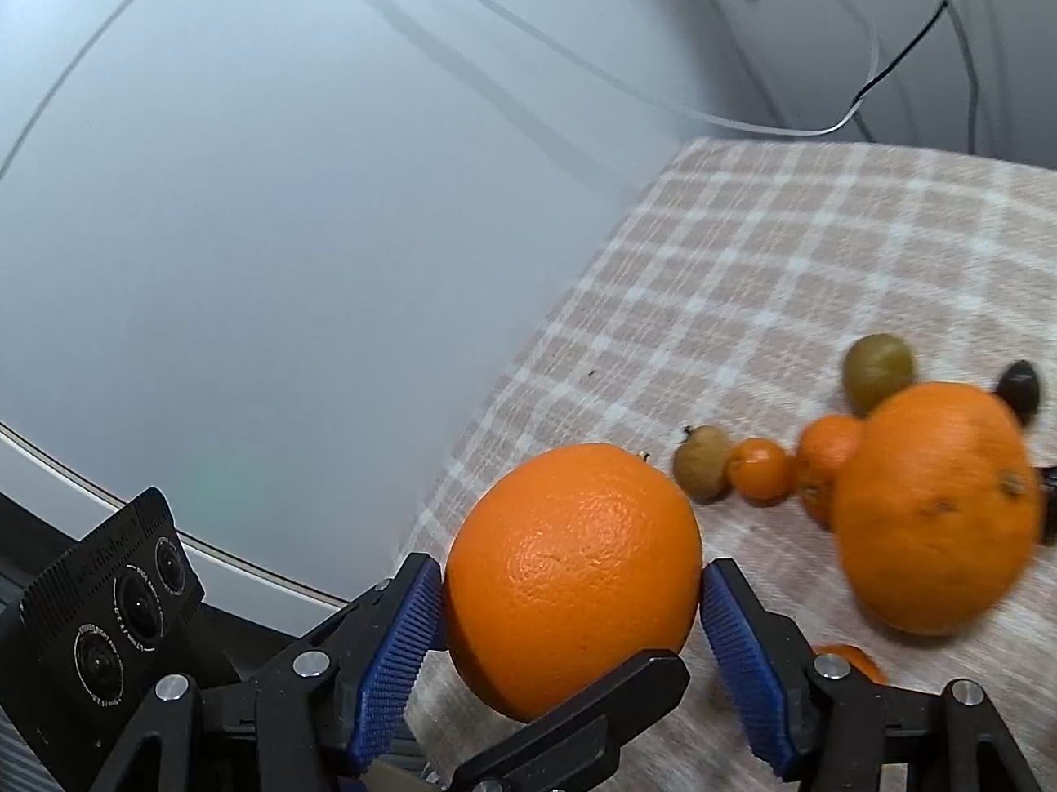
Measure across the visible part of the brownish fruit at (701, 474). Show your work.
Actual size ~ 3.3 cm
Edges: (700, 503), (704, 425)
Size in pixels = sqrt((704 - 700)**2 + (503 - 425)**2) = 78 px
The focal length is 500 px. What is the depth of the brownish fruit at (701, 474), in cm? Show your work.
Depth = focal length * actual size / size in pixels = 500 * 3.3 / 78 = 21.2 cm
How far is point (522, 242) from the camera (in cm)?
33.7
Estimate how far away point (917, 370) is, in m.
0.172
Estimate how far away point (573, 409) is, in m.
0.292
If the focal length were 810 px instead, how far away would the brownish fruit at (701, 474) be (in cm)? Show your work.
Depth = focal length * actual size / size in pixels = 810 * 3.3 / 78 = 34.3 cm
